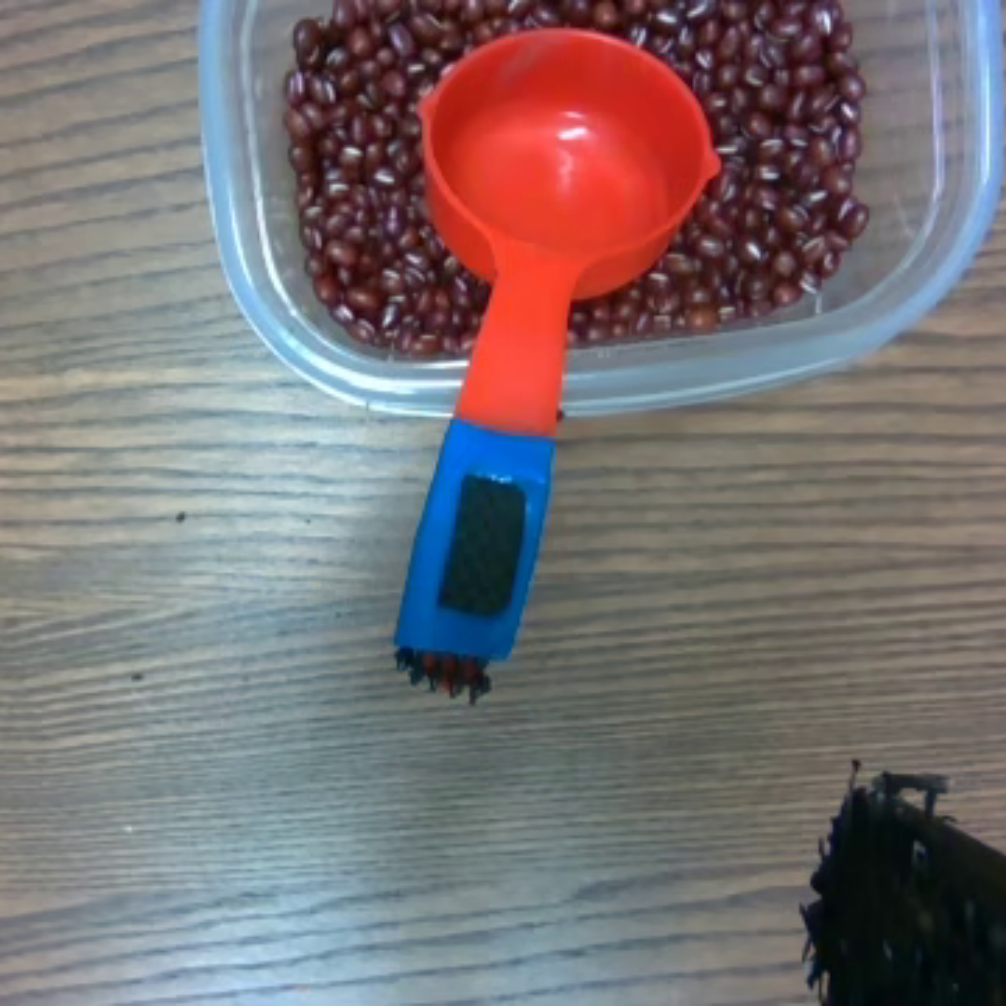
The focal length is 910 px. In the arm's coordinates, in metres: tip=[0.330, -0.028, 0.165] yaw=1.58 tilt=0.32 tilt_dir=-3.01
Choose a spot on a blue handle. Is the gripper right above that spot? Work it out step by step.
Blue handle: pixel (459, 610)
Going straight down, the gripper lands at: (410, 642)
Gap right in the image ≈ 0.009 m
Gap up in the image ≈ 0.006 m
Image right, in the arm's axes = (cos(yaw), sin(yaw)) = (cos(1.58), sin(1.58)) = (-0.009, 1.000)
Image up, in the arm's axes = (-sin(yaw), cos(yaw)) = (-1.000, -0.009)
Move = gap right * image right + gap up * image up = 0.009 * (-0.009, 1.000) + 0.006 * (-1.000, -0.009) = (-0.006, 0.009) m
New position = tip + move = (0.330, -0.028) + (-0.006, 0.009) = (0.324, -0.019) m
Distance to move = sqrt((-0.006)^2 + 0.009^2) = 0.011 m
Lined up (within 0.02 m)? 0.011 < 0.02, so yes
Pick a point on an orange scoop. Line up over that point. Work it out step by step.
Orange scoop: pixel (571, 152)
Going straight down, the gripper lands at: (410, 642)
Gap right in the image ≈ 0.037 m
Gap up in the image ≈ 0.107 m
Image right, in the arm's axes = (cos(yaw), sin(yaw)) = (cos(1.58), sin(1.58)) = (-0.009, 1.000)
Image up, in the arm's axes = (-sin(yaw), cos(yaw)) = (-1.000, -0.009)
Move = gap right * image right + gap up * image up = 0.037 * (-0.009, 1.000) + 0.107 * (-1.000, -0.009) = (-0.107, 0.036) m
New position = tip + move = (0.330, -0.028) + (-0.107, 0.036) = (0.223, 0.008) m
Distance to move = sqrt((-0.107)^2 + 0.036^2) = 0.113 m
Lined up already (within 0.02 m)? 0.113 >= 0.02, so no
